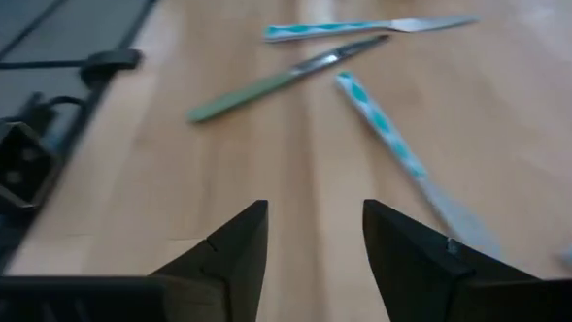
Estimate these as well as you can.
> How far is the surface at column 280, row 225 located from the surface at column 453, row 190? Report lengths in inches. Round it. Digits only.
4
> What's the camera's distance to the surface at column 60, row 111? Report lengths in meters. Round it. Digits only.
0.28
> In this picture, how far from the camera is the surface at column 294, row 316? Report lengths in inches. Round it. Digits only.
6
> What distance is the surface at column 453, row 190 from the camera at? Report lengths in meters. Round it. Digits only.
0.20
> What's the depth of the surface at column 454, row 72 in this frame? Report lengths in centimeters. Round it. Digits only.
28
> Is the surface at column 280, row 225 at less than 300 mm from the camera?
yes
